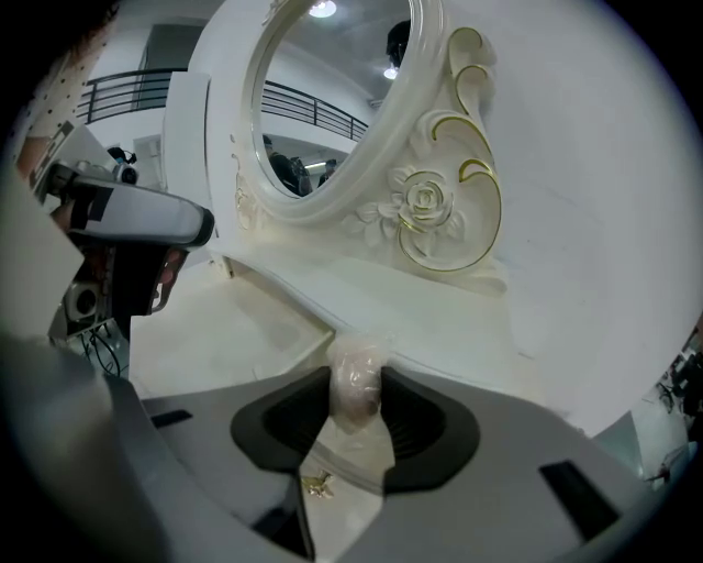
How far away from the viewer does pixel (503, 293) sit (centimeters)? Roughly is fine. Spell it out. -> fifteen centimetres
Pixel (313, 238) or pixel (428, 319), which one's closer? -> pixel (428, 319)
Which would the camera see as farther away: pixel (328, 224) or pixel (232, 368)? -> pixel (328, 224)
